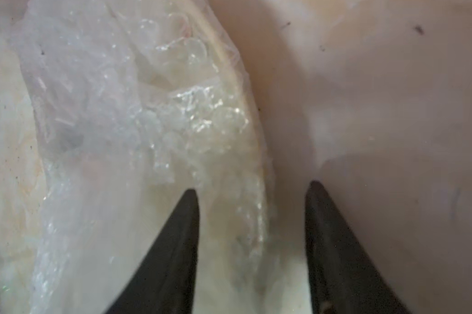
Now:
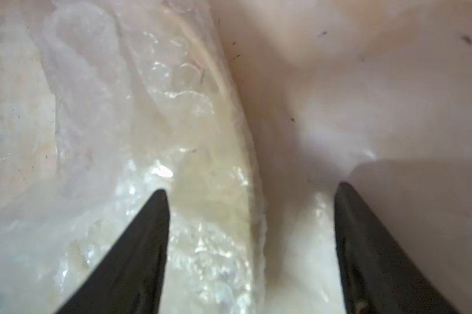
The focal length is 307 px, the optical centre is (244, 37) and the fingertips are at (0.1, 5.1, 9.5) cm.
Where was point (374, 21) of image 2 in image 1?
[334, 11]
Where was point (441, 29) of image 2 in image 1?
[396, 19]
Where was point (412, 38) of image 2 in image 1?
[369, 28]
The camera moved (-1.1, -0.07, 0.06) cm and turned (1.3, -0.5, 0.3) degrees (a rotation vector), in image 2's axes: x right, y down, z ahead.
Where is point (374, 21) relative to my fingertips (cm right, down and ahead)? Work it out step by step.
Same point in image 1: (334, 11)
Lens distortion: small
Without the rotation = (334, 11) rotated by (-1.3, 0.5, -0.3) degrees = (337, 17)
Disparity in x = 337 - 374 = -37 px
Pixels from centre = 337 - 244 = 93 px
Depth = (focal length * move right - pixels from centre * move ahead) / disparity = (307 * (-1.1) - 93 * 0.06) / (-37) = (-337.7 - 5.58) / (-37) = -343.28 / (-37) = 9.3 cm
Right of the camera = (x - centre x) * depth / focal length = (374 - 244) * 9.3 / 307 = 3.9 cm
Down from the camera = (y - centre y) * depth / focal length = (21 - 37) * 9.3 / 307 = -0.5 cm
Offset = (right, down, depth) - fingertips = (3.9, -0.5, 9.3) - (0.1, 5.1, 9.5) = (3.8, -5.6, -0.2) cm
If I closed now, would that point be between the fingertips? no
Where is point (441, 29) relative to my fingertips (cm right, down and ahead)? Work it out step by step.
Same point in image 1: (396, 19)
Lens distortion: small
Without the rotation = (396, 19) rotated by (-1.3, 0.5, -0.3) degrees = (399, 25)
Disparity in x = 399 - 441 = -42 px
Pixels from centre = 399 - 244 = 155 px
Depth = (focal length * move right - pixels from centre * move ahead) / disparity = (307 * (-1.1) - 155 * 0.06) / (-42) = (-337.7 - 9.3) / (-42) = -347 / (-42) = 8.3 cm
Right of the camera = (x - centre x) * depth / focal length = (441 - 244) * 8.3 / 307 = 5.3 cm
Down from the camera = (y - centre y) * depth / focal length = (29 - 37) * 8.3 / 307 = -0.2 cm
Offset = (right, down, depth) - fingertips = (5.3, -0.2, 8.3) - (0.1, 5.1, 9.5) = (5.2, -5.3, -1.2) cm
If I closed now, would that point be between the fingertips? no
